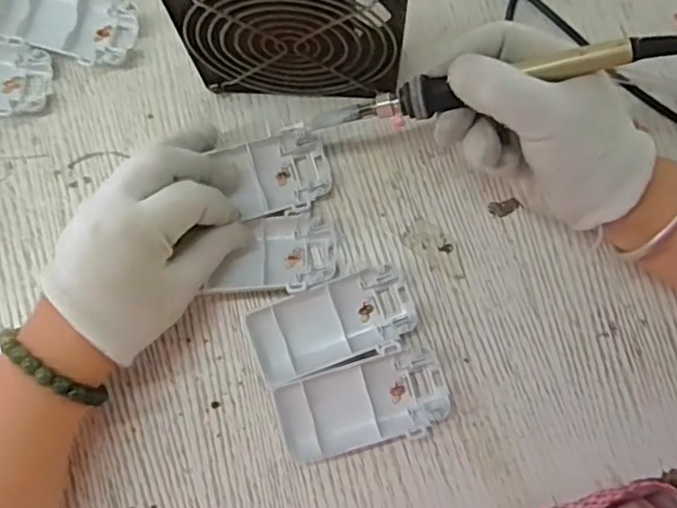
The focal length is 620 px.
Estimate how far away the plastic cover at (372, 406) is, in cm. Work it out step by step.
Edge pixels: (280, 427), (446, 383)
True span ~ 9.7 cm
Span in pixels = sqrt((446 - 280)**2 + (427 - 383)**2) = 172 px
Depth = focal length * true span / span in pixels = 620 * 9.7 / 172 = 35.0 cm
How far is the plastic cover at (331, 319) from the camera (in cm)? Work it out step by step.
Edge pixels: (254, 351), (409, 292)
True span ~ 9.6 cm
Span in pixels = sqrt((409 - 254)**2 + (351 - 292)**2) = 166 px
Depth = focal length * true span / span in pixels = 620 * 9.6 / 166 = 35.9 cm
